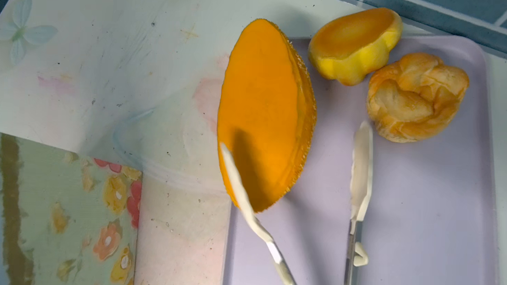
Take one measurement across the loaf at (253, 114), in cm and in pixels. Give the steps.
Physical size ≈ 9.8 cm
Edge pixels: (218, 109), (316, 123)
Size in pixels = √((316 − 218)² + (123 − 109)²) = 99 px
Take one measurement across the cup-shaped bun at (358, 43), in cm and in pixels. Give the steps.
Physical size ≈ 6.4 cm
Edge pixels: (340, 17), (377, 69)
Size in pixels = √((377 − 340)² + (69 − 17)²) = 64 px
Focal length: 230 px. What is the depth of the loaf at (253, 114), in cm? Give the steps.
Depth = focal length × physical size / size in pixels = 230 × 9.8 / 99 = 22.8 cm
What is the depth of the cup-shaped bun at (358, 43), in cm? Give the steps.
Depth = focal length × physical size / size in pixels = 230 × 6.4 / 64 = 23.0 cm
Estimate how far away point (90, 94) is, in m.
0.321
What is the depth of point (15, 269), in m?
0.149
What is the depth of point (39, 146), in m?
0.175
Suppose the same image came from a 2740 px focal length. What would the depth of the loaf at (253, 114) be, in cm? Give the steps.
Depth = focal length × physical size / size in pixels = 2740 × 9.8 / 99 = 271.2 cm
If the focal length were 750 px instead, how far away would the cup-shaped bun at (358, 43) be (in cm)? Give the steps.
Depth = focal length × physical size / size in pixels = 750 × 6.4 / 64 = 75.0 cm
